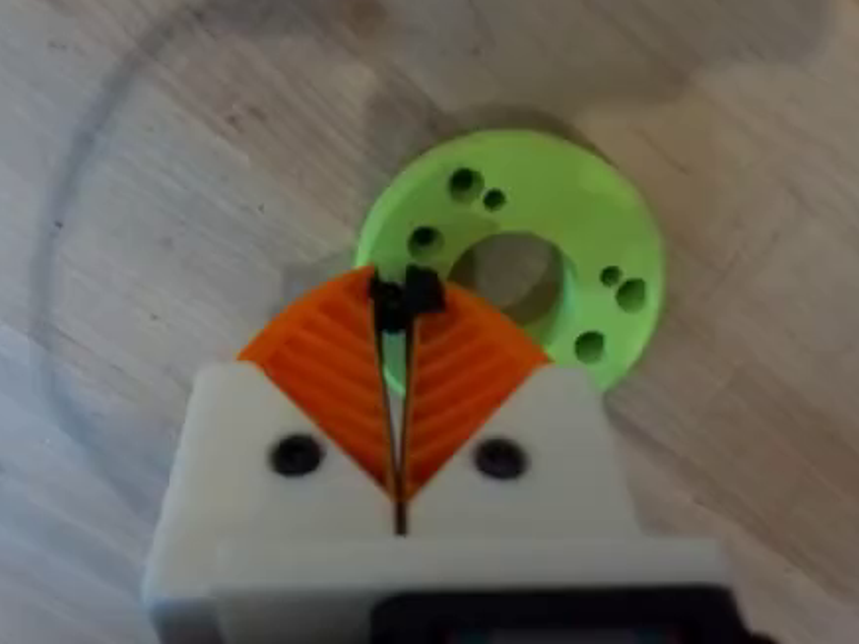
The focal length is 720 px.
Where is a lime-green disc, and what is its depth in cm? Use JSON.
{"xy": [499, 182], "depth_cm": 20.0}
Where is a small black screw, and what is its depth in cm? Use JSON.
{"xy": [298, 453], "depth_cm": 13.2}
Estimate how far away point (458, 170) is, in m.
0.206
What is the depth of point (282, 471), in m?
0.127
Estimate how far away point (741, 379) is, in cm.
24.4
